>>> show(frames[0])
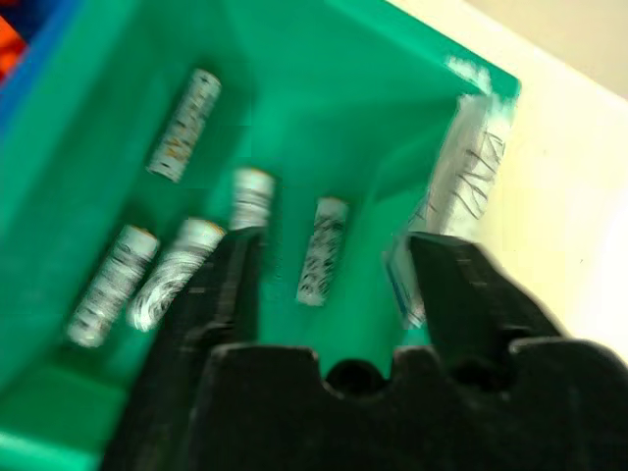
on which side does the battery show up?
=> left
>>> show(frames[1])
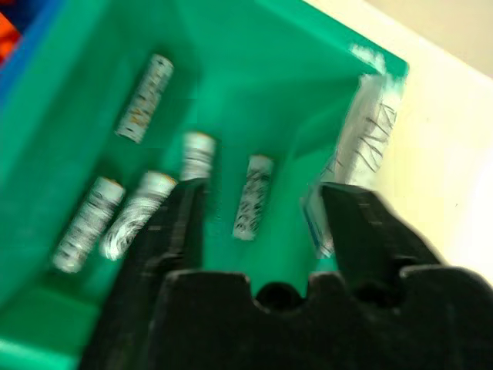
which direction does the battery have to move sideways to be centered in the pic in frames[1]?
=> right
